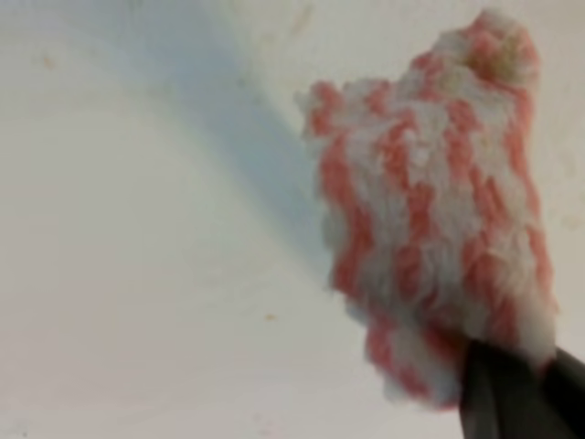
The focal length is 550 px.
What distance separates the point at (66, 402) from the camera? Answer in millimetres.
It's 275 mm away.
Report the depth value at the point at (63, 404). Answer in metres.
Around 0.275 m.
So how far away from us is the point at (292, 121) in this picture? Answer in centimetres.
Its depth is about 28.1 cm.
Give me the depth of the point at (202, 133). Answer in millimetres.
It's roughly 277 mm from the lens.
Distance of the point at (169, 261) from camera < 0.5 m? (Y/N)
Y
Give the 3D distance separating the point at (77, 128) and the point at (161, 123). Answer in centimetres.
Looks like 4.0 cm.
